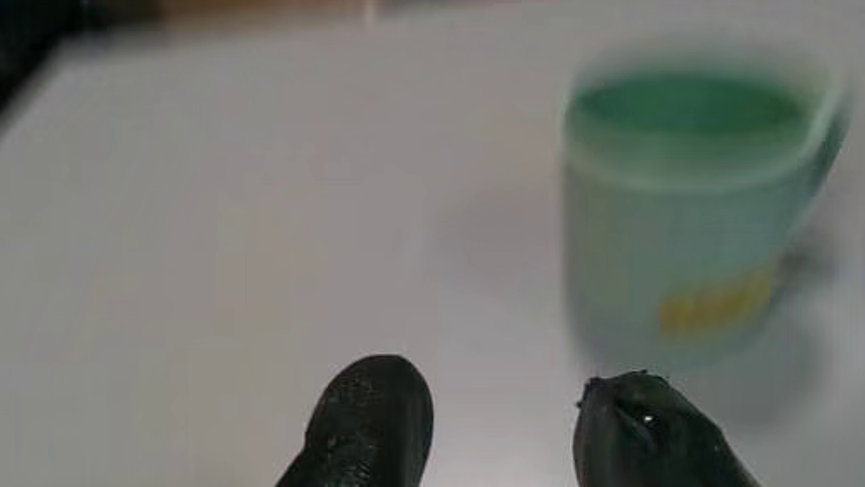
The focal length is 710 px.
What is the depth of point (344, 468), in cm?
6.8
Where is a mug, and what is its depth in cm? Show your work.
Position in the image: (670, 206)
Edges: (565, 203), (807, 203)
Apparent size = 807 - 565 = 242 px
True size: about 7.5 cm
Distance from the camera = focal length * true size / apparent size = 710 * 7.5 / 242 = 22.0 cm
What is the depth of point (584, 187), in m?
0.23
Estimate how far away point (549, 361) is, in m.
0.25
